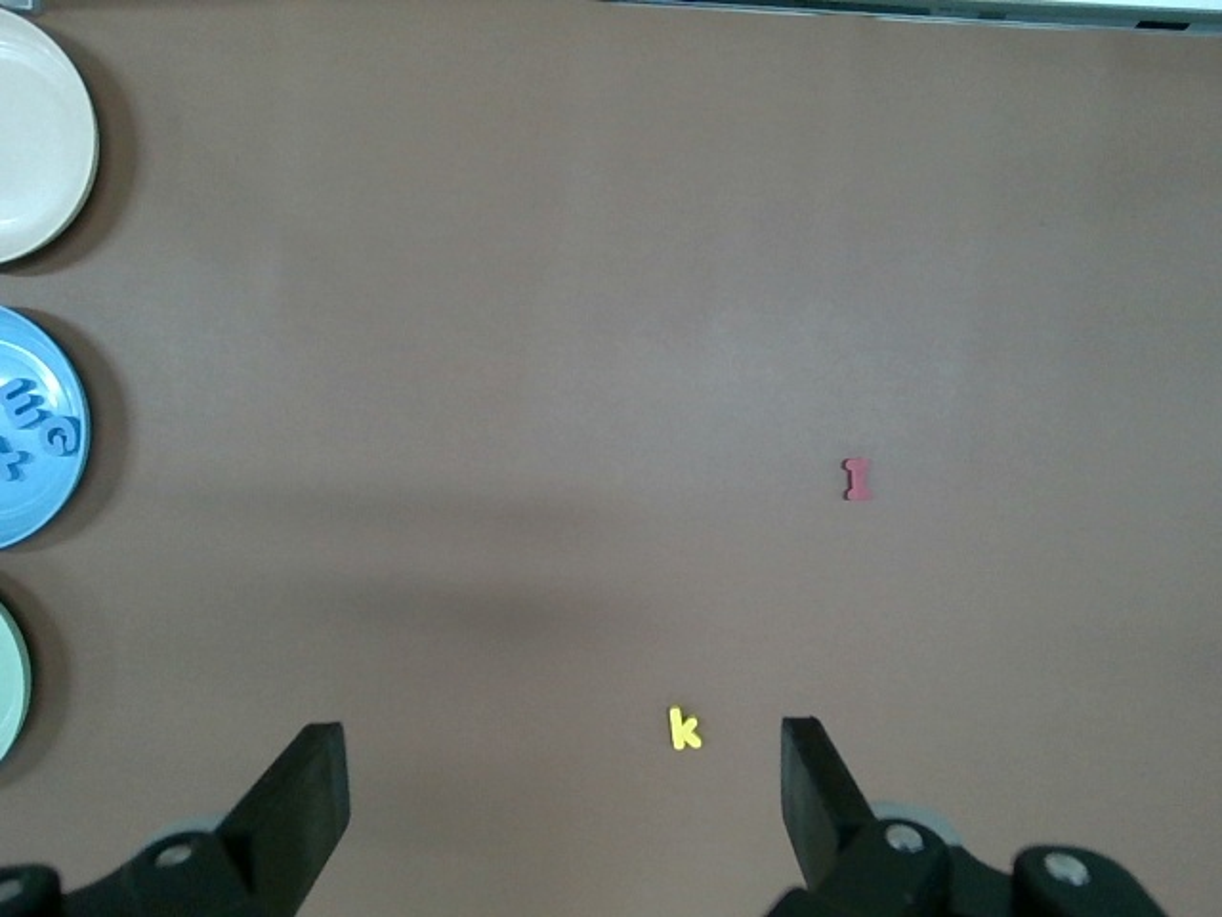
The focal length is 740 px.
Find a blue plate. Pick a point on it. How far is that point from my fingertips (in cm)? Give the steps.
Where the fingertips would meet: at (566, 730), depth ≈ 16.4 cm
Blue plate: at (44, 411), depth ≈ 58.3 cm
Ahead = object depth − fingertip depth = 58.3 − 16.4 = 41.9 cm
Right of the fingertips ≈ -44.4 cm
Down from the fingertips ≈ -9.9 cm
Total distance = √(ahead² + right² + down²) = √(41.9² + (-44.4)² + (-9.9)²) = 61.8 cm
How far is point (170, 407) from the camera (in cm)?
58.9
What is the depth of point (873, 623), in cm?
57.4
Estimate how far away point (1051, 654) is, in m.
0.57
